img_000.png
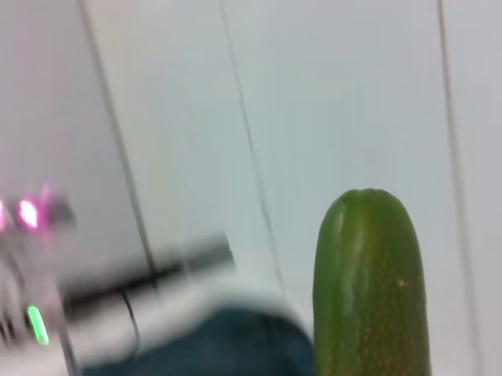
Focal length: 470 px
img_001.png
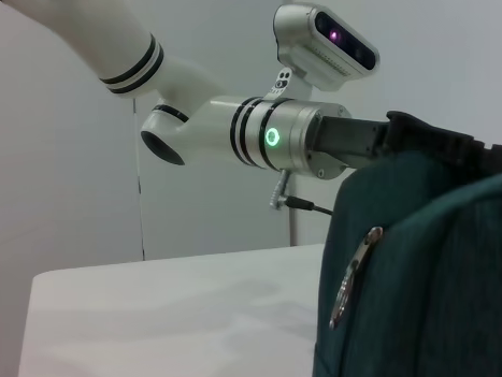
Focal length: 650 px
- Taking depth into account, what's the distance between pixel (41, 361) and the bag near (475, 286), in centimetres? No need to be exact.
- From pixel (41, 361) to the bag near (475, 286) it is 41cm.
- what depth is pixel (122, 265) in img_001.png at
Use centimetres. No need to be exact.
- The depth of pixel (122, 265) in img_001.png is 85cm.
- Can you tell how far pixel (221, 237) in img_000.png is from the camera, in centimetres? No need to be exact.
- The scene depth at pixel (221, 237) in img_000.png is 105cm.
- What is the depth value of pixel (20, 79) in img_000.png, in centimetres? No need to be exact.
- The camera sees pixel (20, 79) in img_000.png at a depth of 137cm.
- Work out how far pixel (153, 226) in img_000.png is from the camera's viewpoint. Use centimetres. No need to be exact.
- From the lens, pixel (153, 226) in img_000.png is about 150cm away.
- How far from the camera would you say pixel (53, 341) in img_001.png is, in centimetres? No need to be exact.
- Relative to the camera, pixel (53, 341) in img_001.png sits at a depth of 61cm.
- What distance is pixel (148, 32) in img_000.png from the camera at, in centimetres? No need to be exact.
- Pixel (148, 32) in img_000.png lies at roughly 99cm from the camera.
